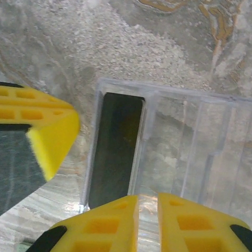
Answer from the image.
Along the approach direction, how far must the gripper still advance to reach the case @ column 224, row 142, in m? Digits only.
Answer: 0.055
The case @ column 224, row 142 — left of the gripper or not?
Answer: no
